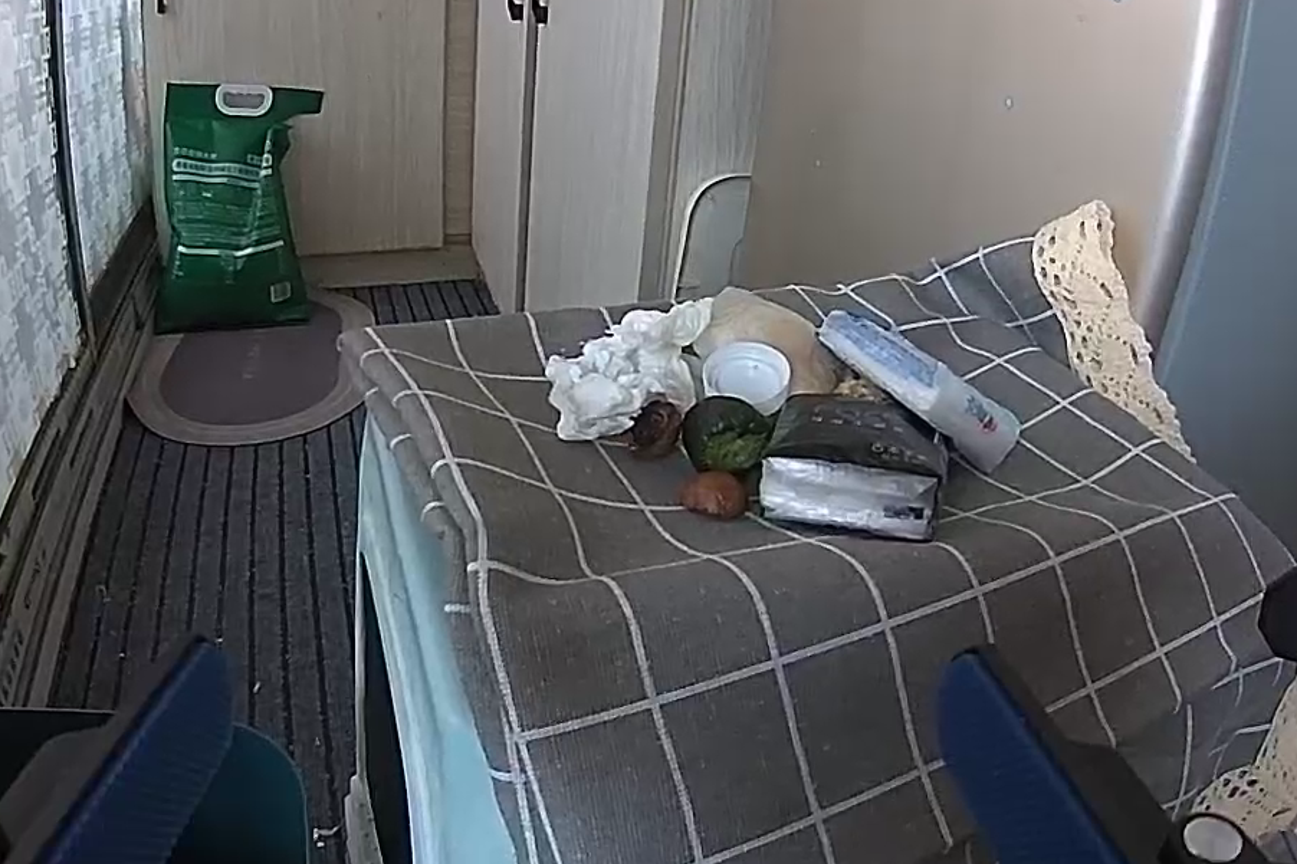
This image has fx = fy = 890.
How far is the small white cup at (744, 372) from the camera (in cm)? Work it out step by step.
Physical size ≈ 3.2 cm
Opposite edges: (704, 361), (791, 386)
Size in the image = √((791 − 704)² + (386 − 361)²) = 91 px
Depth = focal length × physical size / size in the image = 890 × 3.2 / 91 = 31.3 cm
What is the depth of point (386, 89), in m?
1.432
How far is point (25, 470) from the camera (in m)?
0.767
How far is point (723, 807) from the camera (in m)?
0.186
